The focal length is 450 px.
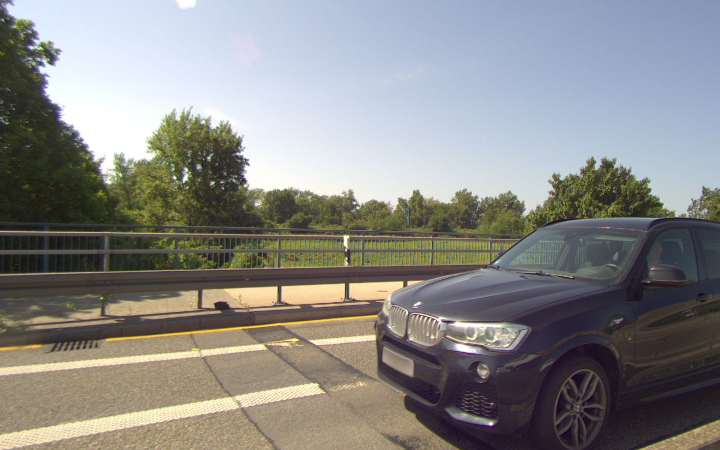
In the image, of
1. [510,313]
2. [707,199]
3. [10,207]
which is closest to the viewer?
[510,313]

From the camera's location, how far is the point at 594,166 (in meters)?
27.9

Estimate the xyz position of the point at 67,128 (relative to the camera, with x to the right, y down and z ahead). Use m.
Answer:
(-7.46, -2.38, 12.27)

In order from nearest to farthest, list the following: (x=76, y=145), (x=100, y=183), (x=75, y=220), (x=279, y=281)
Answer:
(x=279, y=281), (x=75, y=220), (x=76, y=145), (x=100, y=183)

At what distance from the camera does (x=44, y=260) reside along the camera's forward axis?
37.6 feet

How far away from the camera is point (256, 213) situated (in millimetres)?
56529

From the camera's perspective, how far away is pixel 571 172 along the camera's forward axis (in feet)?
95.7

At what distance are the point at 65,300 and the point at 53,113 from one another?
5.94 meters

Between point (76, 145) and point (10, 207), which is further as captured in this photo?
point (76, 145)

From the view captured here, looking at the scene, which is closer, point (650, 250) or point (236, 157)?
point (650, 250)

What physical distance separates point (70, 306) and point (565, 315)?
23.1 ft

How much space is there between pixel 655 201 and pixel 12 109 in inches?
1193

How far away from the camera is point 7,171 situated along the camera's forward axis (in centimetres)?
1093

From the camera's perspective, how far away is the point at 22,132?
10809 millimetres

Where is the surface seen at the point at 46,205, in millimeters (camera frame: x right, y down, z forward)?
(-7699, -447, 11836)

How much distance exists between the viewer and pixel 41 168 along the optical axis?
37.3 feet

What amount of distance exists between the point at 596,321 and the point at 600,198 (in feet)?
91.9

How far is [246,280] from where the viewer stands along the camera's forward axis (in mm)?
7658

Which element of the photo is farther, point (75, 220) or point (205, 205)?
point (205, 205)

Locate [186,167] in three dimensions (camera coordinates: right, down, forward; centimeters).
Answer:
(-1881, -601, 5130)

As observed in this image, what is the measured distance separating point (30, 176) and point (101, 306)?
5.74 meters

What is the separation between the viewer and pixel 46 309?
287 inches

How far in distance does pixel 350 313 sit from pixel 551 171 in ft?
85.4
